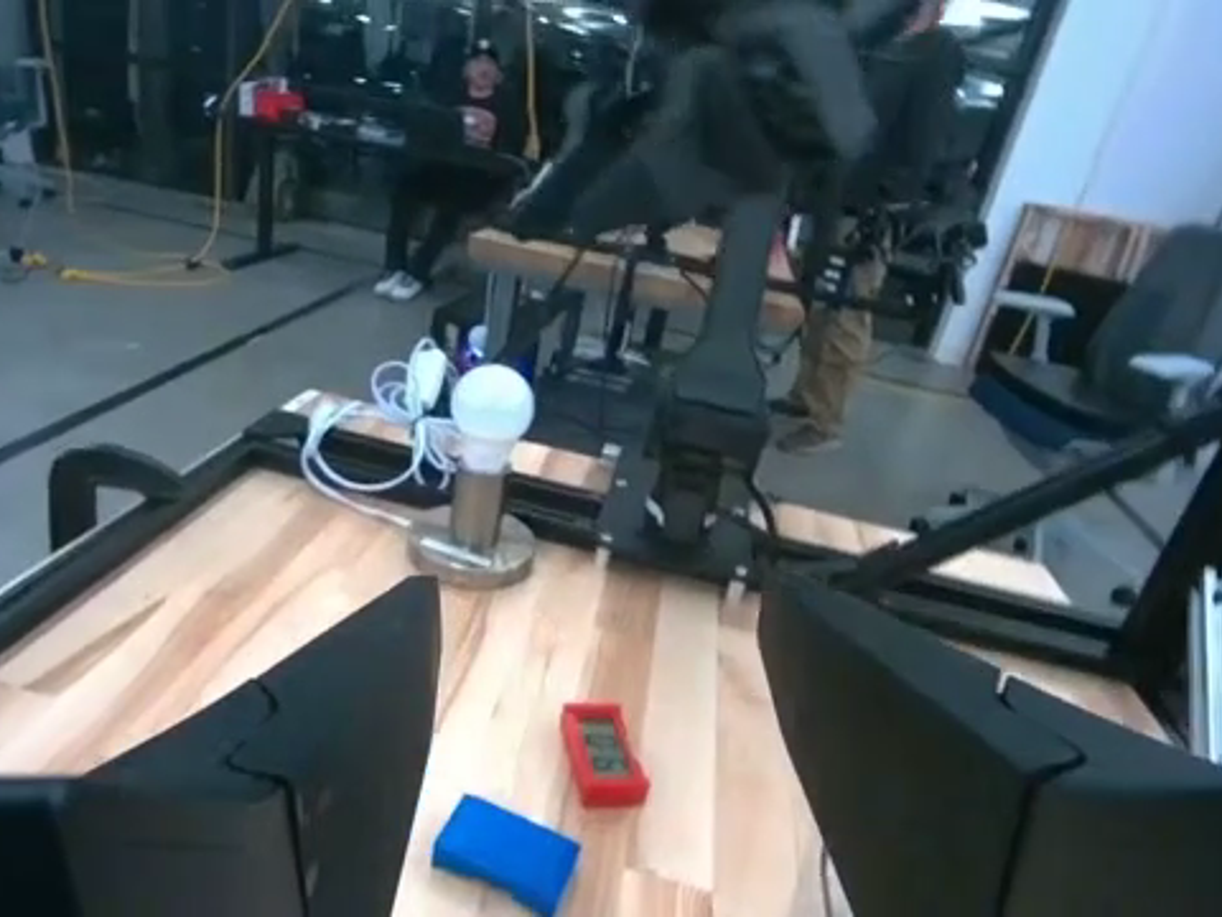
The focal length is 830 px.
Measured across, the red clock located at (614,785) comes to 35mm.
